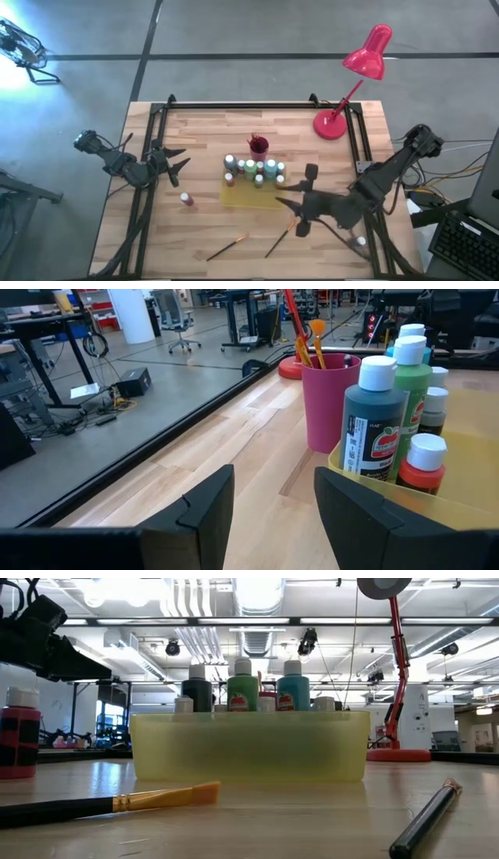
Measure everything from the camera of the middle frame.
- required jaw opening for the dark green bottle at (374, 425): 2.0 inches
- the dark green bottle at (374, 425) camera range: 8.3 inches
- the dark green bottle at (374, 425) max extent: 4.2 inches
